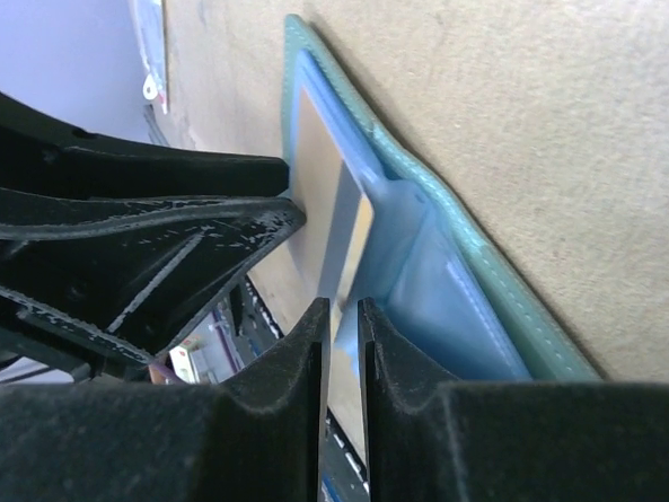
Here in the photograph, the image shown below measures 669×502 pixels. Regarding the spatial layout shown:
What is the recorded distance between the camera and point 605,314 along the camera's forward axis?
7.8 centimetres

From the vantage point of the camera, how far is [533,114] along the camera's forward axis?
3.18 inches

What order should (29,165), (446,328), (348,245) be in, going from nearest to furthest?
(446,328) → (348,245) → (29,165)

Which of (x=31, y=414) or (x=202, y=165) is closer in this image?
(x=31, y=414)

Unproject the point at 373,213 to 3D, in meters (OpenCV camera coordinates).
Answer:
(0.010, -0.010, 0.116)

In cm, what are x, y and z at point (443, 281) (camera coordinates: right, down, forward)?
(2.7, 0.7, 10.7)

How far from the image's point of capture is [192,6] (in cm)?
27.2

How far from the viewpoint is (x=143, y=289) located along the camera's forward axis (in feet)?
0.54

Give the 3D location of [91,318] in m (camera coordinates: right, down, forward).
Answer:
(-0.084, 0.024, 0.155)

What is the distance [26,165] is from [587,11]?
176 mm

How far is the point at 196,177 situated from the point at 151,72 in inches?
13.65

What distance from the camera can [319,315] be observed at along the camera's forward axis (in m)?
0.12

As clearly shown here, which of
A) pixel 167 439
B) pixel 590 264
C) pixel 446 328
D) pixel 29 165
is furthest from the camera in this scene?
pixel 29 165

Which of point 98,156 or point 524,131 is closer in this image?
point 524,131

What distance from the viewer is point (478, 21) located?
0.09 m

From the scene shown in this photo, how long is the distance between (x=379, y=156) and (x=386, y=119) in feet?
0.05

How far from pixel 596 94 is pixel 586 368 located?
0.05 m

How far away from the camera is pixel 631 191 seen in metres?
0.07

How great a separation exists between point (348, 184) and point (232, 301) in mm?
275

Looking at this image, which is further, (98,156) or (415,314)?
(98,156)

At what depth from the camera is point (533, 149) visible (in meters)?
0.08

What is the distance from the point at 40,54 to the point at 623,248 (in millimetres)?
655

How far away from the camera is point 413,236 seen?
0.386ft
